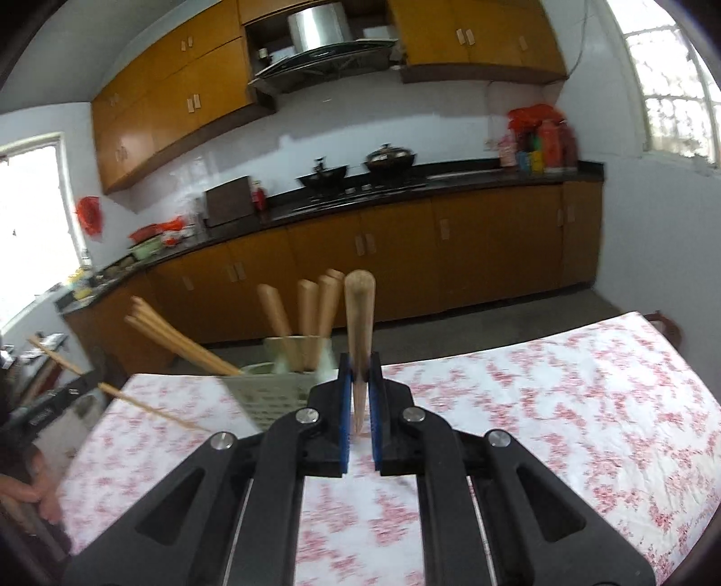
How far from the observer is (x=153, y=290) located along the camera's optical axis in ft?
5.256

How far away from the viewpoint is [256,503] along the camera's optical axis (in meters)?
0.046

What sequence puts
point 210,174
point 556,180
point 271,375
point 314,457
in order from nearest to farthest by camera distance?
point 314,457, point 271,375, point 556,180, point 210,174

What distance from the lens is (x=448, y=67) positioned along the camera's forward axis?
116.2 cm

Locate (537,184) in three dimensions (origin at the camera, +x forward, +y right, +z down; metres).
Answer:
(1.202, 0.977, -0.602)

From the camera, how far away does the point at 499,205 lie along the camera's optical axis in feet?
4.199

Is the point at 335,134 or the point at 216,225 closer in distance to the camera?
the point at 335,134

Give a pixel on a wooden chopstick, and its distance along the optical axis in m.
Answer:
[359, 324], 0.092 m

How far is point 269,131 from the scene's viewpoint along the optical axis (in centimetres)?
166.7

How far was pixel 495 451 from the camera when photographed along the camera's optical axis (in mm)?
60

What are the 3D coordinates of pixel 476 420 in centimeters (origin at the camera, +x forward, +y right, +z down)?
(32.0, 15.6, 16.9)

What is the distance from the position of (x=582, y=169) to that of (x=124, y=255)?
3.704 meters

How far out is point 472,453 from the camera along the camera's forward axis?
0.067 metres

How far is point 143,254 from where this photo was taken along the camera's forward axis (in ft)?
5.802

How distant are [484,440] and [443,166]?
1971 millimetres

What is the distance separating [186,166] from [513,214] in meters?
2.385

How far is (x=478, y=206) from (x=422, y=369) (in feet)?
3.808

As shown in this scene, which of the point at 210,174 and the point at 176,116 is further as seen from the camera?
the point at 210,174
